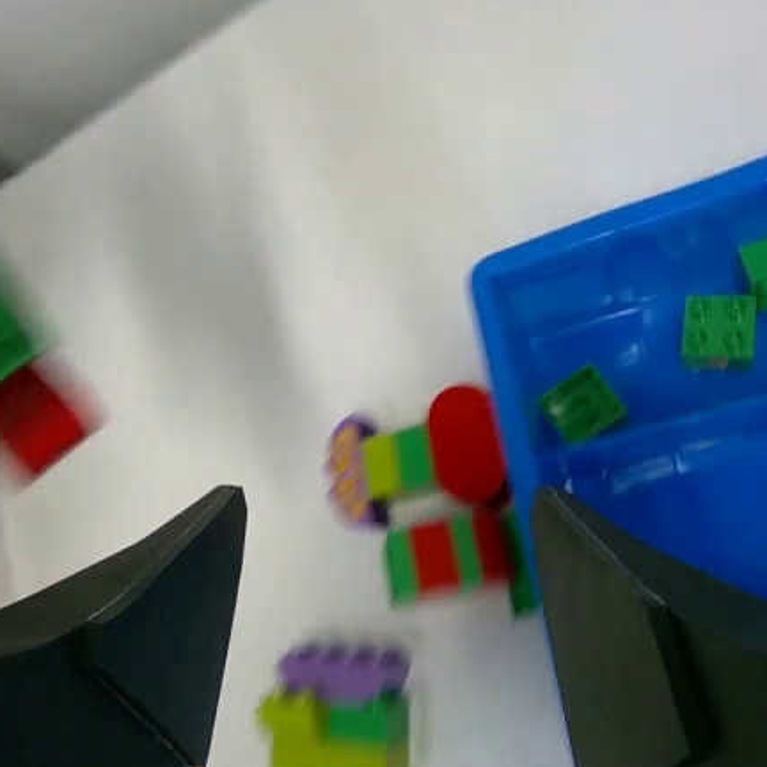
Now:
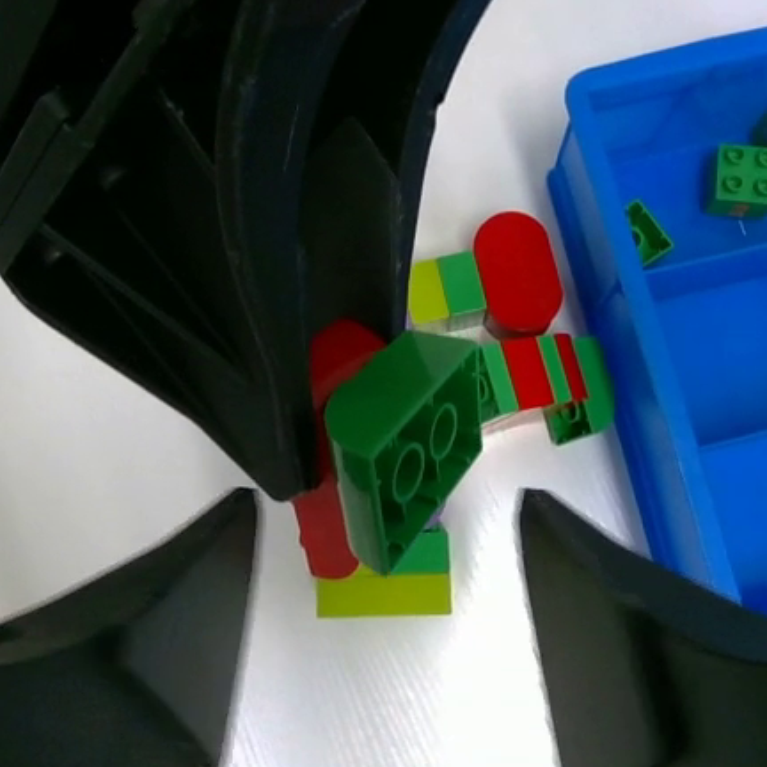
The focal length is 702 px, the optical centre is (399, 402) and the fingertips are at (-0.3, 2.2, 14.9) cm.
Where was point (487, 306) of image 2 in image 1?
[437, 477]
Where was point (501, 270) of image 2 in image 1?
[450, 441]
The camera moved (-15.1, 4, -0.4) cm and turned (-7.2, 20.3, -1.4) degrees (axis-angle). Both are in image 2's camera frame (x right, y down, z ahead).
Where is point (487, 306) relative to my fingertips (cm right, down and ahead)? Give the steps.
Match in image 1: (437, 477)
Lens distortion: small
Corrected for the turn = (437, 477) rotated by (7.2, -20.3, 1.4) degrees = (181, 387)
Disparity in x = 181 - 487 = -306 px
Pixels from centre = 181 - 399 = -218 px
Depth = (focal length * move right - pixels from centre * move ahead) / disparity = (702 * (-15.1) - (-218) * (-0.4)) / (-306) = (-10600.2 - 87.2) / (-306) = -10687.4 / (-306) = 34.9 cm
Right of the camera = (x - centre x) * depth / focal length = (487 - 399) * 34.9 / 702 = 4.4 cm
Down from the camera = (y - centre y) * depth / focal length = (306 - 402) * 34.9 / 702 = -4.8 cm
Offset = (right, down, depth) - fingertips = (4.4, -4.8, 34.9) - (-0.3, 2.2, 14.9) = (4.7, -7.0, 20.0) cm
Between the fingers? no
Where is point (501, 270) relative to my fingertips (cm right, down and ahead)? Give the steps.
Match in image 1: (450, 441)
Lens distortion: small
Corrected for the turn = (450, 441) rotated by (7.2, -20.3, 1.4) degrees = (195, 350)
Disparity in x = 195 - 501 = -306 px
Pixels from centre = 195 - 399 = -204 px
Depth = (focal length * move right - pixels from centre * move ahead) / disparity = (702 * (-15.1) - (-204) * (-0.4)) / (-306) = (-10600.2 - 81.6) / (-306) = -10681.8 / (-306) = 34.9 cm
Right of the camera = (x - centre x) * depth / focal length = (501 - 399) * 34.9 / 702 = 5.1 cm
Down from the camera = (y - centre y) * depth / focal length = (270 - 402) * 34.9 / 702 = -6.6 cm
Offset = (right, down, depth) - fingertips = (5.1, -6.6, 34.9) - (-0.3, 2.2, 14.9) = (5.4, -8.8, 20.0) cm
Between the fingers? no
